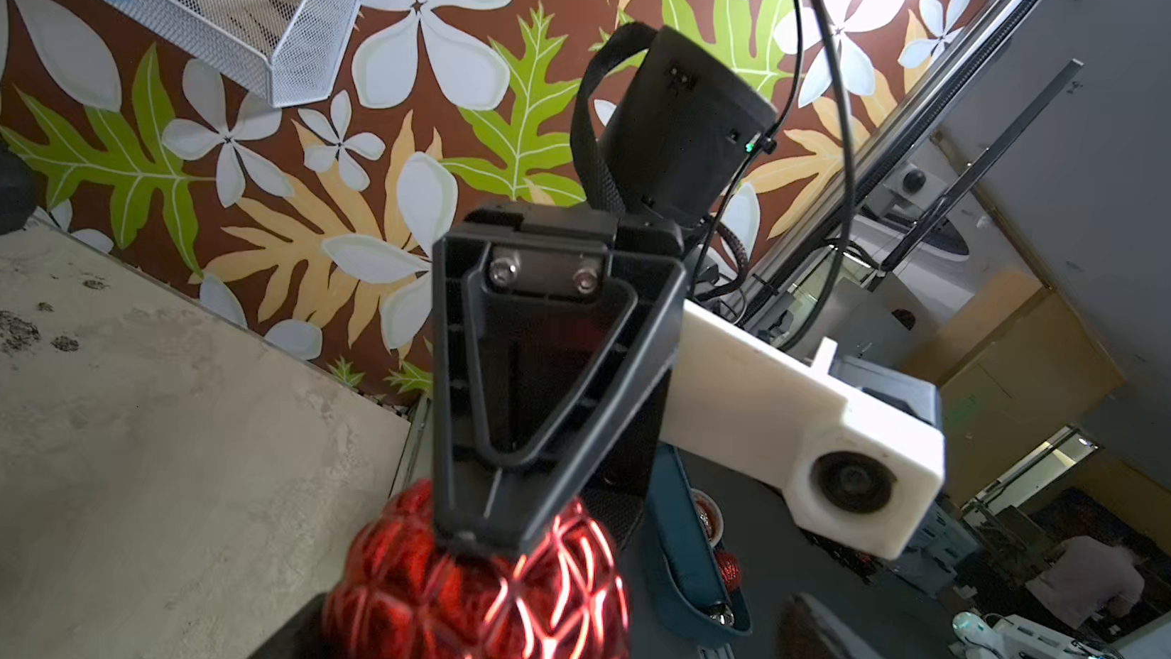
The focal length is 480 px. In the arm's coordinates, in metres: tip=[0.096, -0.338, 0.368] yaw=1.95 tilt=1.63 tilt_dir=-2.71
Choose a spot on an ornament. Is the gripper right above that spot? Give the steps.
Ornament: pixel (474, 640)
Where the gripper would land: below the picture
Error right in the picture ≈ -0.022 m
Error up in the picture ≈ -0.021 m, after correcting for the viewing angle (in raw pixels, the point is above the landing spot)
Picture right, in the arm's axes = (cos(yaw), sin(yaw)) = (cos(1.95), sin(1.95)) = (-0.370, 0.929)
Picture up, in the arm's axes = (-sin(yaw), cos(yaw)) = (-0.929, -0.370)
Move = error right · picture right + error up · picture up = -0.022 · (-0.370, 0.929) + (-0.021) · (-0.929, -0.370) = (0.028, -0.013) m
Goal = tip + move = (0.096, -0.338) + (0.028, -0.013) = (0.124, -0.351) m
Length of the move = √(0.028² + (-0.013)²) = 0.031 m
Lined up (within 0.02 m)? 0.031 ≥ 0.02, so no
